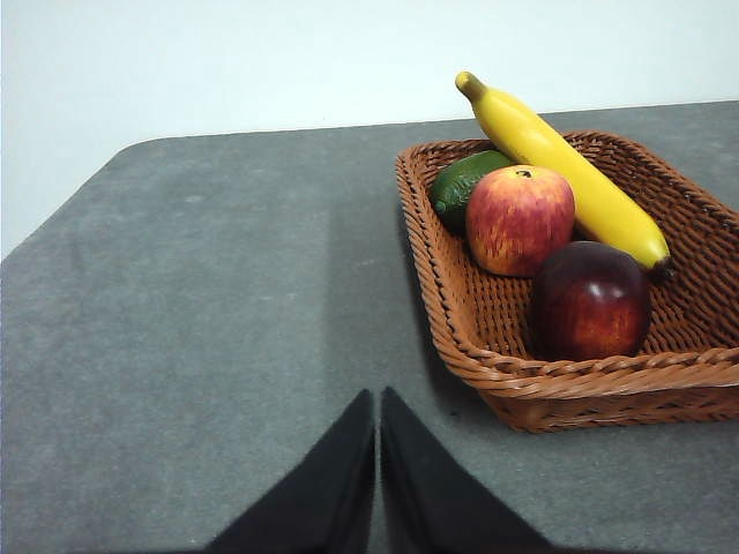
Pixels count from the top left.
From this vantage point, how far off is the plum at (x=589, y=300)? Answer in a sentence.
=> It's about 25.8 centimetres away.
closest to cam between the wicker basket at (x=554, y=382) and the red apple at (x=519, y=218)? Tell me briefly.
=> The wicker basket.
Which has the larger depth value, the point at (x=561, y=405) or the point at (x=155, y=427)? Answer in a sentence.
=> The point at (x=155, y=427) sits farther back.
